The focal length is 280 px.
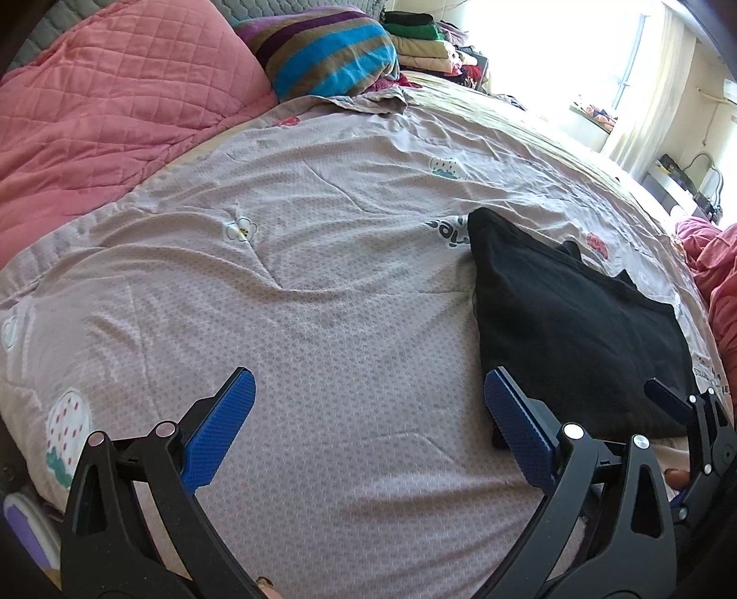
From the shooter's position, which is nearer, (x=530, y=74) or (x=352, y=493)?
(x=352, y=493)

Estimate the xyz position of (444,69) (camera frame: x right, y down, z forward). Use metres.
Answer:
(0.455, -1.337, 1.254)

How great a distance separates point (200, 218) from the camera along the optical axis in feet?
0.73

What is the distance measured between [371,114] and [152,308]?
50.3cm

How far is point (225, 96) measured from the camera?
0.37 metres

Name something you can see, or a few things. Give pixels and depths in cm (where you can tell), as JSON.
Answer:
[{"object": "pale printed bedsheet", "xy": [323, 284], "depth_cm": 20.8}, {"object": "striped pillow", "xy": [328, 51], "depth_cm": 45.2}, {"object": "pink quilted pillow", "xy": [115, 92]}]

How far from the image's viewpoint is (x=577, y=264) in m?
0.27

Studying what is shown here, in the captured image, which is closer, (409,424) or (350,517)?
(350,517)

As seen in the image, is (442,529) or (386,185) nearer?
(442,529)

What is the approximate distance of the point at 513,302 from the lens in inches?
7.88

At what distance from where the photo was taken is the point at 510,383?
91 mm

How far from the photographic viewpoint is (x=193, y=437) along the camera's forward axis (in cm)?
6.3

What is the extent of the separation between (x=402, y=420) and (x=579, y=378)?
0.445ft

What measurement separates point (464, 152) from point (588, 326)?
365 mm

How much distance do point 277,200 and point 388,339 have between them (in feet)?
0.59

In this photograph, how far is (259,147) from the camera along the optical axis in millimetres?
324

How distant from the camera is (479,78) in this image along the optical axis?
1635mm

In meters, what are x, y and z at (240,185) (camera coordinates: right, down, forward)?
(-0.136, -0.116, 0.267)
